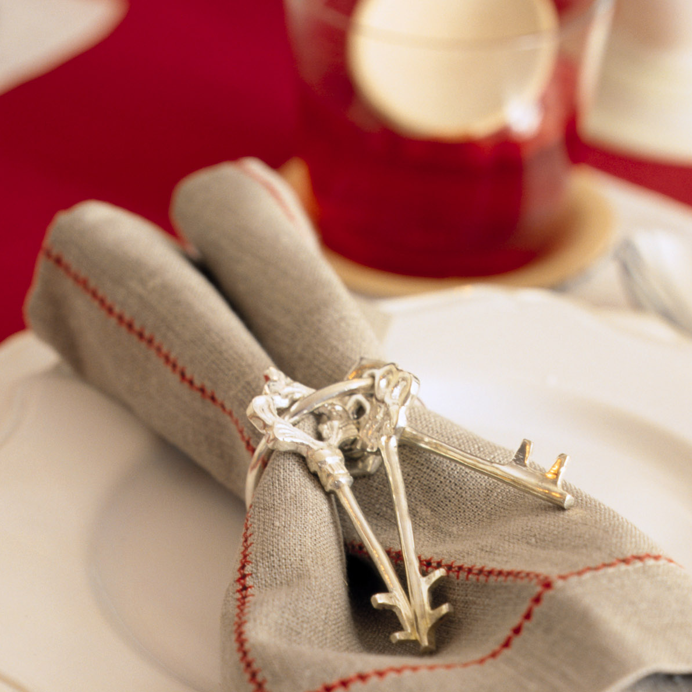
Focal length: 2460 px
(1) Tell me the distance from the camera to the silver key napkin ring at (366, 447).
Solution: 0.568 meters
(2) Please compare the linen napkin at (301, 618) and the spot at (45, 181) and say which is nearer to the camera.
Solution: The linen napkin at (301, 618)
(3) please estimate depth for the spot at (664, 155)
Solution: 0.875 meters
(4) Distance between the spot at (107, 100) and the silver key napkin ring at (366, 447) please
Solution: 0.377 meters
(5) How far does the wooden coaster at (548, 266) lie from the point of view of this shot?
Solution: 0.777 meters
